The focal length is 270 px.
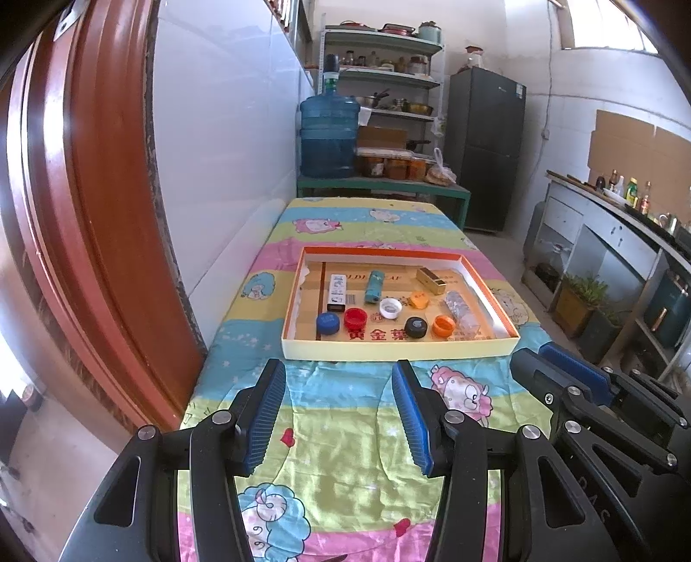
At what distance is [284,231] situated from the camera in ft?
2.009

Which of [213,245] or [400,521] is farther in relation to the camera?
[213,245]

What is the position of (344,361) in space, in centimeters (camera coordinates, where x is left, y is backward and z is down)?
(-0.5, -30.4, 7.6)

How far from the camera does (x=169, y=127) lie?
0.178 metres

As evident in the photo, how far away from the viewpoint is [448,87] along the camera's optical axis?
167.2cm

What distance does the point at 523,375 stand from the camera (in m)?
0.112

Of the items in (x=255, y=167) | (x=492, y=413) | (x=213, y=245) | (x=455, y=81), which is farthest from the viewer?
(x=455, y=81)

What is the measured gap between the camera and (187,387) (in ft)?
0.831

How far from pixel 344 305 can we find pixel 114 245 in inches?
11.27

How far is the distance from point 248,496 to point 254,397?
16.2cm

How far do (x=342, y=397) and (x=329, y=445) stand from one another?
0.185ft

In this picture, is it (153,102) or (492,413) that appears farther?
(492,413)

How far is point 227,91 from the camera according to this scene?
27.8 cm

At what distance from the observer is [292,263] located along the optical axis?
48.3 cm

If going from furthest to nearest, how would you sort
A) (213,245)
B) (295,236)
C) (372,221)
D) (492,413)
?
(372,221)
(295,236)
(213,245)
(492,413)

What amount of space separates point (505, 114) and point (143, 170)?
249.4cm

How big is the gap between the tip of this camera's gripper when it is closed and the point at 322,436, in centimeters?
13.8

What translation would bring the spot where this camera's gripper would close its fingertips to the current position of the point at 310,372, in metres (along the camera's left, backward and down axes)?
(0.033, -0.158, 0.050)

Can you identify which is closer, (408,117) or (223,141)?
(223,141)

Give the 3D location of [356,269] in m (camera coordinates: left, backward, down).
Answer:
(-0.028, -0.468, -0.047)

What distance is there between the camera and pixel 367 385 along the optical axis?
276mm

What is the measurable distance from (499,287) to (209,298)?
1.623 ft

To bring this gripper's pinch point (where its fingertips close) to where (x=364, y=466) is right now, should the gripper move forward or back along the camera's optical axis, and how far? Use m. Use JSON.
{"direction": "forward", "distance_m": 0.073}

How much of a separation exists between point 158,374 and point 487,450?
10.48 inches

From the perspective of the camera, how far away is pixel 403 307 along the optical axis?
38.4 cm

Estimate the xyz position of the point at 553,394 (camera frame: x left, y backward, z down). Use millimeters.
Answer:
(-97, -86, 44)

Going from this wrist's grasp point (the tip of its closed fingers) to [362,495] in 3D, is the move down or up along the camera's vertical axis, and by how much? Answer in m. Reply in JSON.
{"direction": "down", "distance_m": 0.134}
